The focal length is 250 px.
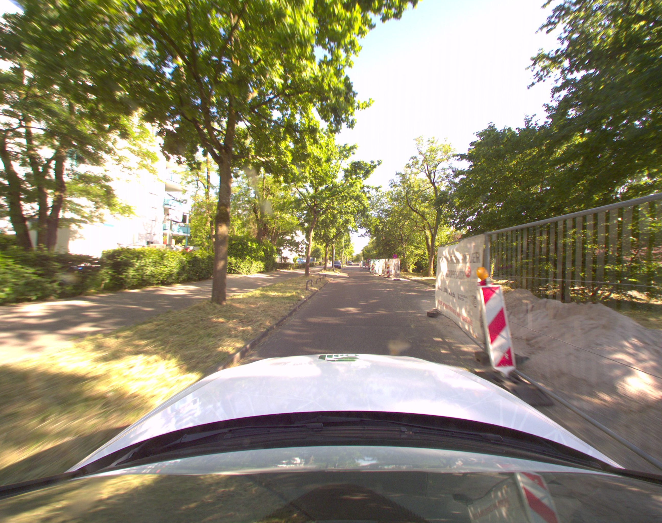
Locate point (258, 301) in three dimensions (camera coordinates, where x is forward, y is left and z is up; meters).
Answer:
(7.46, 2.33, -1.24)

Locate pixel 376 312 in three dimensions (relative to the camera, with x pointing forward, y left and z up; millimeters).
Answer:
(7500, -1247, -1576)

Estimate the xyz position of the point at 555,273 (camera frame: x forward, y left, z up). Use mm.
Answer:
(10603, -9407, -570)

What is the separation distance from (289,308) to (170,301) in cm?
372

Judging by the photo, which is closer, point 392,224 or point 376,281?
point 376,281

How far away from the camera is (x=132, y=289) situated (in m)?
9.52

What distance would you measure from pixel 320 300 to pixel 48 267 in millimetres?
7940

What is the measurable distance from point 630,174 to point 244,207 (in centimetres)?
2248

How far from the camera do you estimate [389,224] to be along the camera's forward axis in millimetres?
35521

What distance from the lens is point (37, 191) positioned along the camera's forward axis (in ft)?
31.9

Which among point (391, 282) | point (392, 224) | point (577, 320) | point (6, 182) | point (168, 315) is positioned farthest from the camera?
point (392, 224)

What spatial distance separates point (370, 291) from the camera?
42.2 feet

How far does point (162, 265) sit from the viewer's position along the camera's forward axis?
10443 millimetres

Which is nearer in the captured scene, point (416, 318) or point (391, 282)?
point (416, 318)

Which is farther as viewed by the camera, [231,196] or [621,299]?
[621,299]

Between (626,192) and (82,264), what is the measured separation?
16.1 m

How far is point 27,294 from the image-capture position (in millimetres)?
6421

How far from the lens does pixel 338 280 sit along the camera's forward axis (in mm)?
20589

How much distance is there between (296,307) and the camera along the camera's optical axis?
310 inches

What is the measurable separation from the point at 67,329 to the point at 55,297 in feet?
12.8

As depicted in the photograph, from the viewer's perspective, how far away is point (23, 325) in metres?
4.60

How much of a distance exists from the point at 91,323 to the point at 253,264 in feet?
50.9

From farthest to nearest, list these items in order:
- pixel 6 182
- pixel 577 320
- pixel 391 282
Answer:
pixel 391 282, pixel 6 182, pixel 577 320
